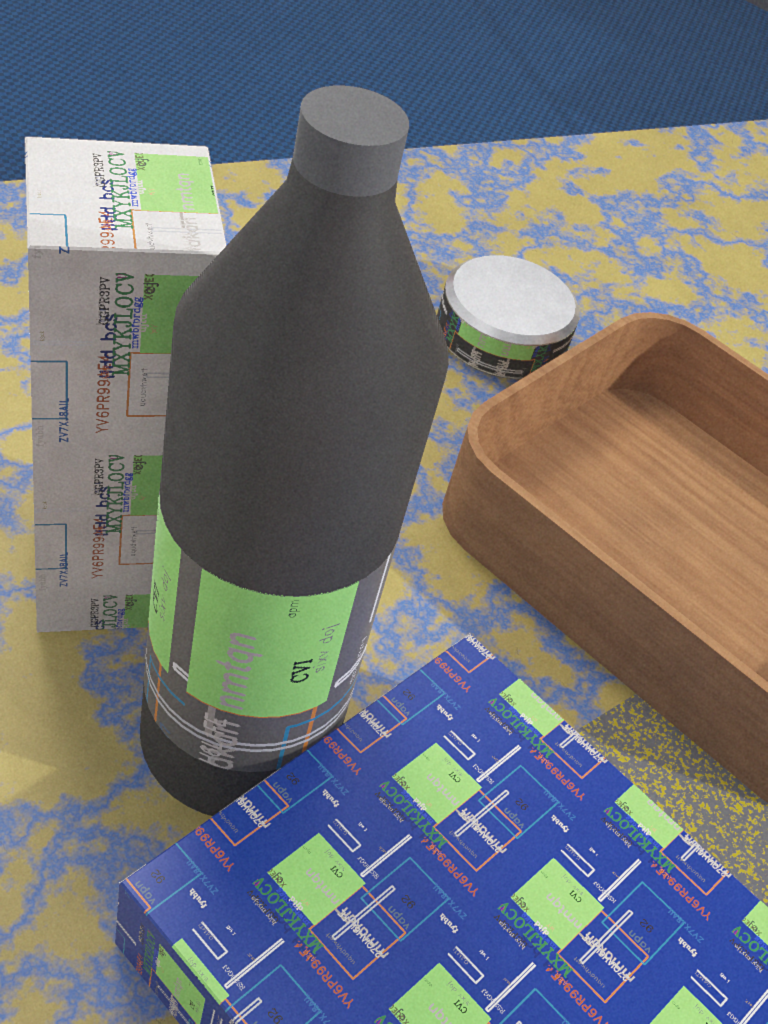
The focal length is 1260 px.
the point at (x=46, y=434)-the bottle at pixel (x=287, y=459) closer to camera: the bottle at pixel (x=287, y=459)
the box at pixel (x=106, y=360)-the can at pixel (x=506, y=315) closer to camera: the box
the point at (x=536, y=678)-the point at (x=527, y=934) closer to camera: the point at (x=527, y=934)
the point at (x=470, y=509)-the point at (x=349, y=32) closer to camera: the point at (x=470, y=509)
the point at (x=618, y=888) camera range: 49 cm
the bottle at pixel (x=287, y=459) / the can at pixel (x=506, y=315) distance: 40 cm
sensor-to-point at (x=532, y=717) distance: 54 cm
